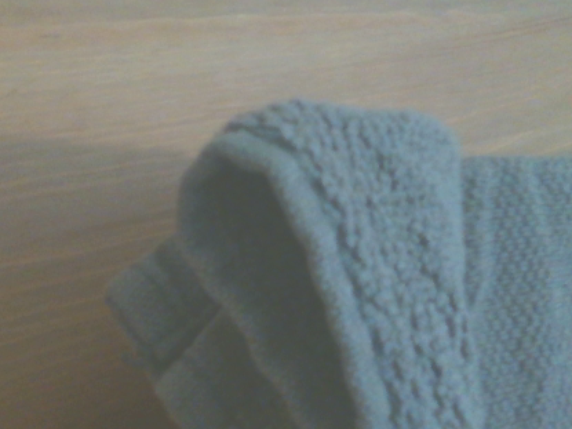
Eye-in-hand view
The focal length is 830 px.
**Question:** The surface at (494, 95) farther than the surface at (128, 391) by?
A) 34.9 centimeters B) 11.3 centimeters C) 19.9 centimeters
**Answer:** B

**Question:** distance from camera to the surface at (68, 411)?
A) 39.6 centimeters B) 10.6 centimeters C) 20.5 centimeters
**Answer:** C

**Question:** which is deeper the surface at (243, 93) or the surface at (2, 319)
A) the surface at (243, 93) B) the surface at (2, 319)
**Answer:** A

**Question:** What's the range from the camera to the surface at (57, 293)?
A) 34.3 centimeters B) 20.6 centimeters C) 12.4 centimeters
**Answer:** B

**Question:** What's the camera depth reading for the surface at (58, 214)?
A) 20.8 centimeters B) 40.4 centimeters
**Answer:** A

